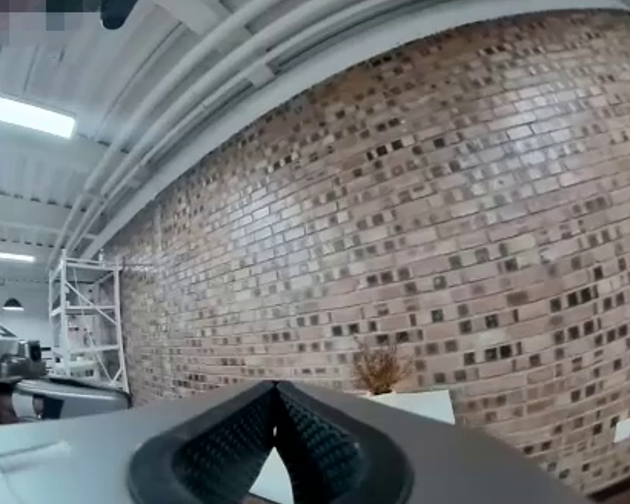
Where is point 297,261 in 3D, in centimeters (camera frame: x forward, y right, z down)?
(110.2, -8.3, 4.7)

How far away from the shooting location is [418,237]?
89.6 centimetres

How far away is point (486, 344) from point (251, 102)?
6.051 feet

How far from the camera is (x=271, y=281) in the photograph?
1.15 metres

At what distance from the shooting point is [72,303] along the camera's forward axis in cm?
164.6

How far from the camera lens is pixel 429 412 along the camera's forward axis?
624 millimetres

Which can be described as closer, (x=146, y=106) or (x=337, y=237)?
(x=337, y=237)

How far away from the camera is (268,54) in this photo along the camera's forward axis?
108.1cm

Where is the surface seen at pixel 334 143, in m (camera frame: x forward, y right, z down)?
(1.112, 0.103, -0.534)

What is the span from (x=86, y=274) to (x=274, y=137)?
8.202 feet

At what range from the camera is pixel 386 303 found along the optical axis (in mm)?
909

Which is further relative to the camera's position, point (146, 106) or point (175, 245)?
point (175, 245)

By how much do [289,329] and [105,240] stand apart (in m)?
2.97

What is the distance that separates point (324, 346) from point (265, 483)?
62.9cm

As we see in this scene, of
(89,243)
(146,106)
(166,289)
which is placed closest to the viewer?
(146,106)

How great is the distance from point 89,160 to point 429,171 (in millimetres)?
2674

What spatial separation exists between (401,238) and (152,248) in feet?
6.25

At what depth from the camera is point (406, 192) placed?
0.94 meters

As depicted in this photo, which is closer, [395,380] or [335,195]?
[395,380]

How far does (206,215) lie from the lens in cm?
143.8

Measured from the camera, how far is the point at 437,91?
92.9 cm

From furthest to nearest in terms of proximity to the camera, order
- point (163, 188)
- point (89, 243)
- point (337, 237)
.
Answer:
point (89, 243)
point (163, 188)
point (337, 237)

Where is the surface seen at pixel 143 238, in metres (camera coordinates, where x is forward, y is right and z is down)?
(1.815, -1.582, -0.147)
